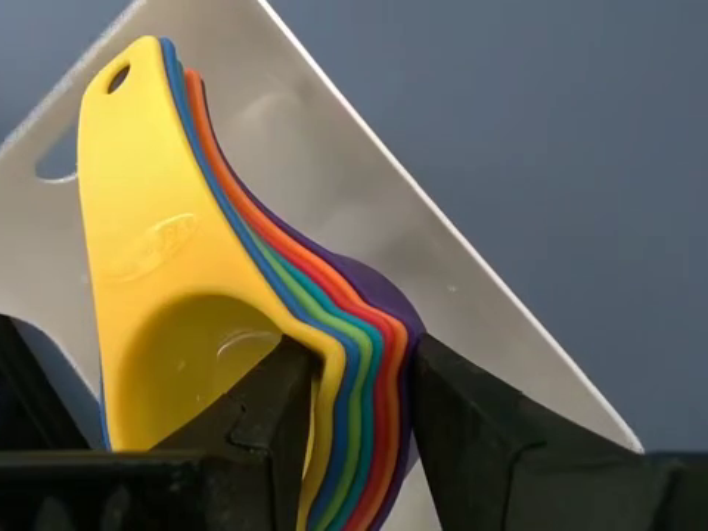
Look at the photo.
Input: Distance, pixel 311,86 to the shallow white rectangular plastic basket located at 326,140?
Output: The shallow white rectangular plastic basket located at 326,140 lies at a distance from pixel 311,86 of about 0.026 m.
Input: Compared with pixel 431,429, is the shallow white rectangular plastic basket located at 326,140 closer to the camera?
Output: No.
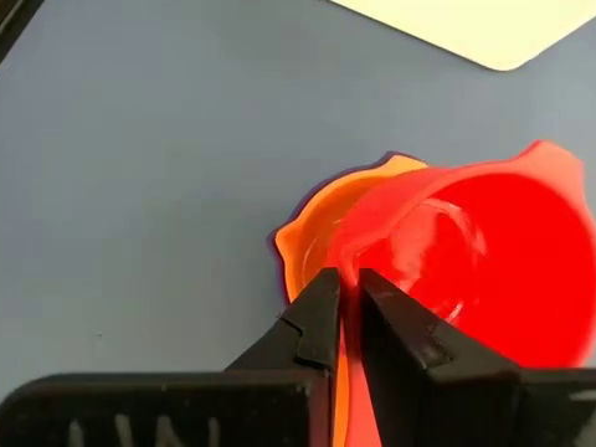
Input: Distance, pixel 186,422 to pixel 108,68?
Output: Pixel 108,68 lies at a distance from pixel 186,422 of about 0.220 m.
Input: Compared with the stacked orange cup located at 318,236, is pixel 130,203 closer to the camera?
Output: No.
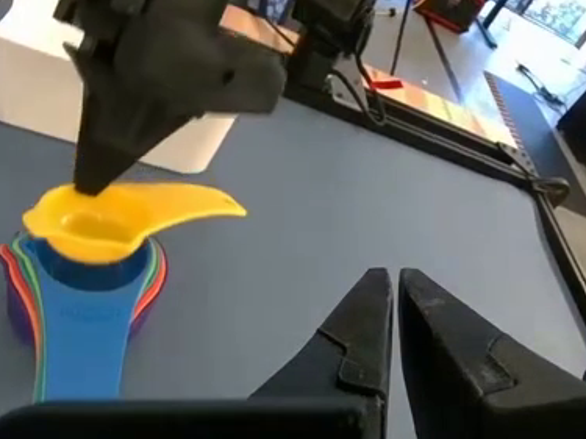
Input: Distance, the basket located at 39,63 to the blue cup located at 80,283?
Output: The blue cup located at 80,283 lies at a distance from the basket located at 39,63 of about 0.190 m.
Input: Compared with the blue cup located at 80,283, is the basket located at 39,63 closer to the camera?
Output: No.
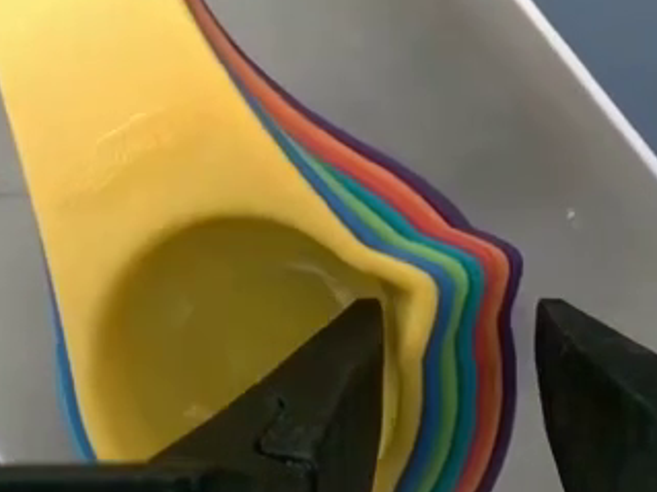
Input: Distance, the basket located at 561,143 to pixel 324,272?
Output: Pixel 324,272 lies at a distance from the basket located at 561,143 of about 0.082 m.
